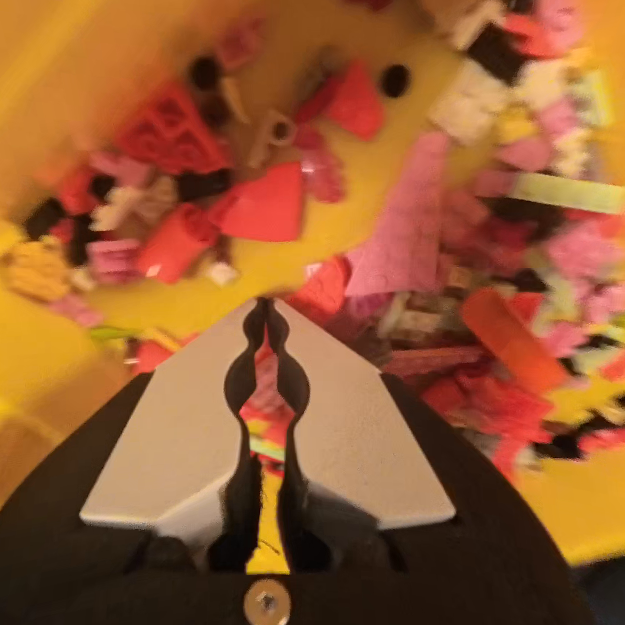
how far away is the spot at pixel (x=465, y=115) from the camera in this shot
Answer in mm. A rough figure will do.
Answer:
123 millimetres
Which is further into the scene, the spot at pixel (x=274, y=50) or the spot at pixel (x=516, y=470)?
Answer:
the spot at pixel (x=516, y=470)
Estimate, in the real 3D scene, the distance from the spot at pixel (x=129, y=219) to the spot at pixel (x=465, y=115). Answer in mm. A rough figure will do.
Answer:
109 millimetres
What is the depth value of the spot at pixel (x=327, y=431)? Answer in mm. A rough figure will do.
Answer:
80 millimetres
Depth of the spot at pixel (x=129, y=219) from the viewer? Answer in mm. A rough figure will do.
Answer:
128 millimetres
